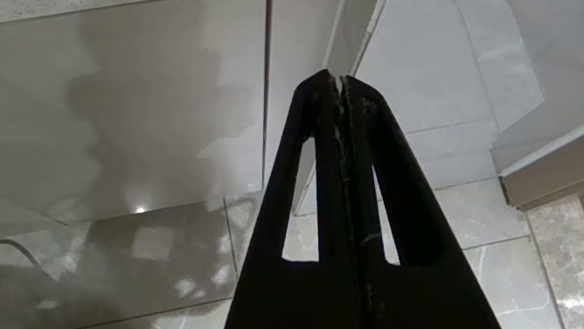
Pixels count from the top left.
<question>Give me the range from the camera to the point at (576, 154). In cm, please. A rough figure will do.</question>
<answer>81 centimeters or so.</answer>
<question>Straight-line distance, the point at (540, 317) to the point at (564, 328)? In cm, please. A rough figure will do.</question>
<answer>It's about 4 centimeters.</answer>
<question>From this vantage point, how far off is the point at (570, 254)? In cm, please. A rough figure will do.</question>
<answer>Maybe 102 centimeters.</answer>
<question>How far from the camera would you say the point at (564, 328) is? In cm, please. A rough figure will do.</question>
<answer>Its depth is about 98 centimeters.</answer>
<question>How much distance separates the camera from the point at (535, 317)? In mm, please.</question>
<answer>That's 1005 millimeters.</answer>
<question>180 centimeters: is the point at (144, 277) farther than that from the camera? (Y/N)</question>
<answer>N</answer>
